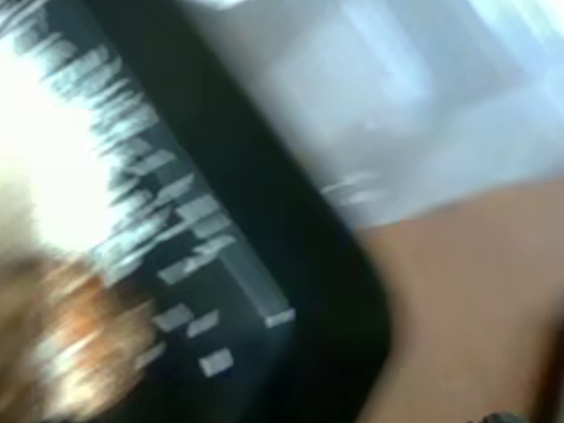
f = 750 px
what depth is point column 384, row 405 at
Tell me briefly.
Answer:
11.3in or so.
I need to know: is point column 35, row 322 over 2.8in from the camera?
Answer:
Yes.
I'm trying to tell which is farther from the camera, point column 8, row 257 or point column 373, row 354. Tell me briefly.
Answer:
It's point column 373, row 354.
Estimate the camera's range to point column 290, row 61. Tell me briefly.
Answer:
Approximately 11.0in.
